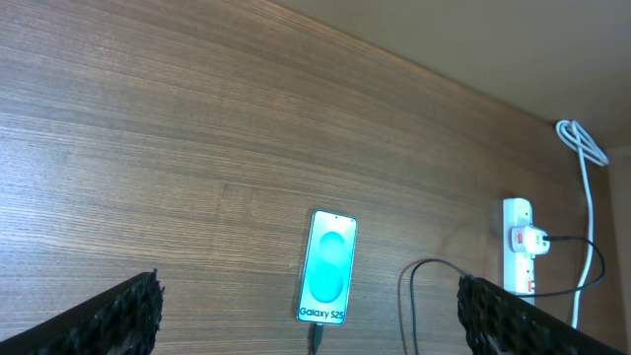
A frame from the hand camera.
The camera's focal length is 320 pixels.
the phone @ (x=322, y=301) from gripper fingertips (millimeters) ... 352
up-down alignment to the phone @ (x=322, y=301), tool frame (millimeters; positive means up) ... -260
